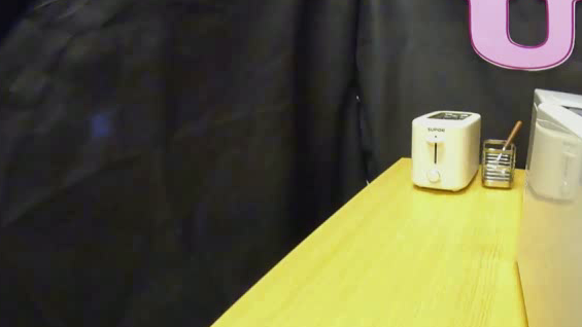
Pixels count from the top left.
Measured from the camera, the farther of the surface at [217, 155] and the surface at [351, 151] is the surface at [351, 151].
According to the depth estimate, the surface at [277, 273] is 17.3 inches from the camera.
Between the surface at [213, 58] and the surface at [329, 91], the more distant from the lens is the surface at [329, 91].
